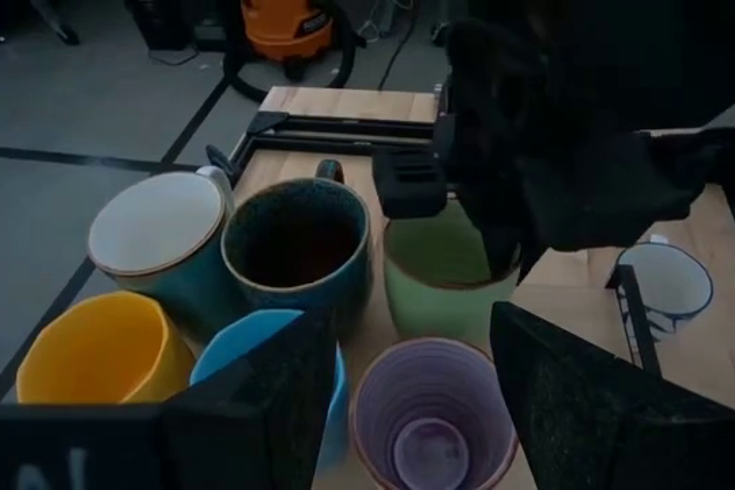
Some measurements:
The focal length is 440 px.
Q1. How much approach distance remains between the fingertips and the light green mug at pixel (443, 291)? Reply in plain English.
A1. That'd be 13.3 cm.

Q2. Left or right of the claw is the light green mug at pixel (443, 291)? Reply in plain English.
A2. Right.

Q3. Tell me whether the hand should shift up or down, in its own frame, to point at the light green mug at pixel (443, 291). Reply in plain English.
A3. Move down.

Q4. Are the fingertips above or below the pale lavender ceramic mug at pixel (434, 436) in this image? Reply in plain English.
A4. In the image, the fingertips are above the pale lavender ceramic mug at pixel (434, 436).

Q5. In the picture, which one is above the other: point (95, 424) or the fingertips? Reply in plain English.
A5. In the picture, the fingertips are above point (95, 424).

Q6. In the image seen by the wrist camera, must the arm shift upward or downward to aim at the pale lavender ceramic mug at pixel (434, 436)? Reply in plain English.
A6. Down in the wrist-cam view.

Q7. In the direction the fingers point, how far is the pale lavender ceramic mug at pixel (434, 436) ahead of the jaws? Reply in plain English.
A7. 13.2 cm in the pointing direction.

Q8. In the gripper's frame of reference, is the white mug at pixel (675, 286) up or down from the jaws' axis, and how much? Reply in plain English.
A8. Go 12.3 cm down.

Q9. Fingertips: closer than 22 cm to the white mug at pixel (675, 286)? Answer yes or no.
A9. no

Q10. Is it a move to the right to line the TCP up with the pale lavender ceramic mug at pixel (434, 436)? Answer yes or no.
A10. yes

